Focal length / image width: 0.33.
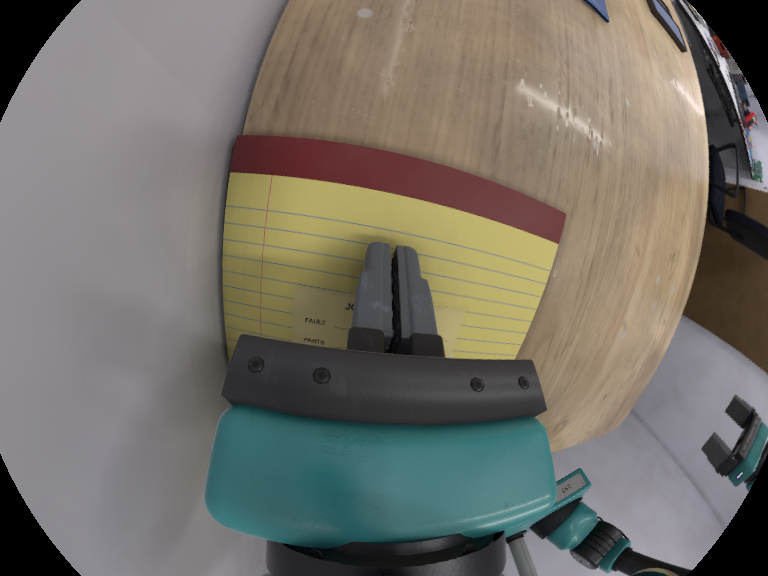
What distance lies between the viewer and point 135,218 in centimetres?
5.6

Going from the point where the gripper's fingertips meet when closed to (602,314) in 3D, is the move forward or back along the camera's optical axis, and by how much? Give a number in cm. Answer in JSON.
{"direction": "forward", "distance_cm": 4.6}

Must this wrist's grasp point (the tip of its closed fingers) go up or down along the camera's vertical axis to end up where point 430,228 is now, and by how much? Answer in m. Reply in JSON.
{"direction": "up", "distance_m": 0.024}

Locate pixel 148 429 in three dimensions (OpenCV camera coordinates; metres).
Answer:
(-0.104, 0.062, 0.063)

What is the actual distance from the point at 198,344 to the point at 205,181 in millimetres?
89

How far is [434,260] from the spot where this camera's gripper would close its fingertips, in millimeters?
30

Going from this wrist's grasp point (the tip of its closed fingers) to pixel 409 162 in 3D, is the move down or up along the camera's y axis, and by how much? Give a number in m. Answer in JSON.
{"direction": "up", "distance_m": 0.057}

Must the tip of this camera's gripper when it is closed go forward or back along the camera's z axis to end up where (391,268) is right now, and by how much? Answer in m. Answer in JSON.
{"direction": "back", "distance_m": 0.024}

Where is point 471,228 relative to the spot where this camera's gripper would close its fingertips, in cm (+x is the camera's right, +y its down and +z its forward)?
(4.9, -2.6, 0.3)

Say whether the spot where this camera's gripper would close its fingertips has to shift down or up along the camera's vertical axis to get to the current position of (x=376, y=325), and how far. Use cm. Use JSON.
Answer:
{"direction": "down", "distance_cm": 2.0}

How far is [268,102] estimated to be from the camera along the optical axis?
107 mm

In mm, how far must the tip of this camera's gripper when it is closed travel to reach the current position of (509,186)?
95

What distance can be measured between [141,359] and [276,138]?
0.124 metres

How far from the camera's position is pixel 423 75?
109 mm

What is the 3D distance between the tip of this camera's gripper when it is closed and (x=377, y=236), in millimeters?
20

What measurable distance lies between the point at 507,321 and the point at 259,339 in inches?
6.01

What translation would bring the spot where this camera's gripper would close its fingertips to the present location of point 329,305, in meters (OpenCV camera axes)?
(-0.033, 0.018, 0.012)

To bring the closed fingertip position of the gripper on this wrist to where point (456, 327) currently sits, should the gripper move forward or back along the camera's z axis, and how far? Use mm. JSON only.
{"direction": "forward", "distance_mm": 24}

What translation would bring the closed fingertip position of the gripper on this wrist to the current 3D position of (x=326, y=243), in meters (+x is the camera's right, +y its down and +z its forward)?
(-0.032, -0.016, 0.001)

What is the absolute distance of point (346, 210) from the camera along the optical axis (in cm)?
12.7
